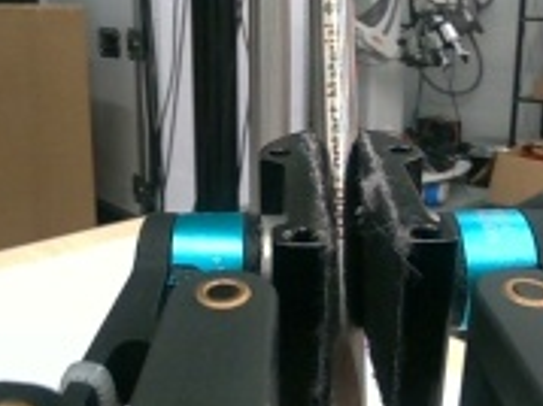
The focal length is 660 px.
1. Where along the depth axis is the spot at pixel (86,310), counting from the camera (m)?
It's about 0.54 metres away.
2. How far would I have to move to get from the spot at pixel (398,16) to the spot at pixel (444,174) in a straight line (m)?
Best guess: 0.77 metres.
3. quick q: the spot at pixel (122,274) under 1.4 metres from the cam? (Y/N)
Y
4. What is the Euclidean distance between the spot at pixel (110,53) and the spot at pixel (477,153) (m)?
About 1.84 metres apart.
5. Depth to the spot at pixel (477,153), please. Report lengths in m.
Maybe 3.21 metres.
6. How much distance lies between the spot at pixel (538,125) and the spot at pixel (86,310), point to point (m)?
Best guess: 3.04 metres.
